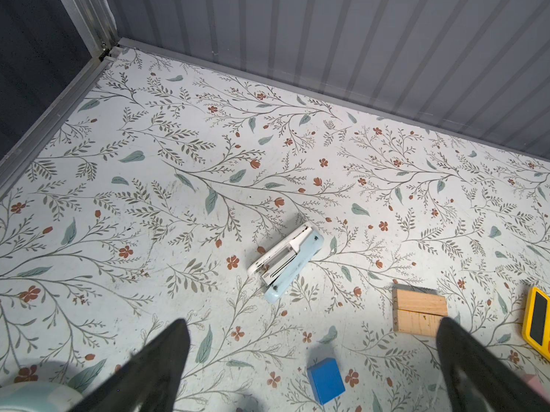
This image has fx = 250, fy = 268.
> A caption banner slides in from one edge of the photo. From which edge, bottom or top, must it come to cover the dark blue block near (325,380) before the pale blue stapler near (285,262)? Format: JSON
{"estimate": "bottom"}
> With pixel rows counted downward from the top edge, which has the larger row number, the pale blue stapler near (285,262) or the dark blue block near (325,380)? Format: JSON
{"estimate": "the dark blue block"}
